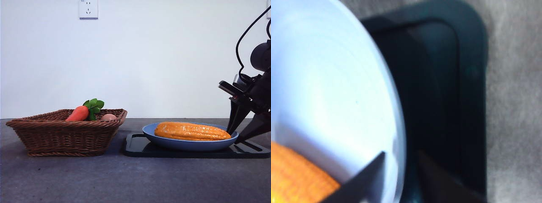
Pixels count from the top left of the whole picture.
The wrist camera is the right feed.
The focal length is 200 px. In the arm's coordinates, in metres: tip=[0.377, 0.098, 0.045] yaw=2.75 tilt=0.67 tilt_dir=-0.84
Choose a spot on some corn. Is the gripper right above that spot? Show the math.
Corn: at (284, 181)
Going straight down, the gripper lands at: (402, 156)
Error right in the picture ≈ -0.086 m
Error up in the picture ≈ -0.029 m
Picture right, in the arm's axes = (cos(yaw), sin(yaw)) = (cos(2.75), sin(2.75)) = (-0.924, 0.382)
Picture up, in the arm's axes = (-sin(yaw), cos(yaw)) = (-0.382, -0.924)
Move = error right × picture right + error up × picture up = -0.086 × (-0.924, 0.382) + (-0.029) × (-0.382, -0.924) = (0.091, -0.006) m
Goal = tip + move = (0.377, 0.098) + (0.091, -0.006) = (0.468, 0.092) m
Length of the move = √(0.091² + (-0.006)²) = 0.091 m
Lined up (within 0.02 m)? 0.091 ≥ 0.02, so no
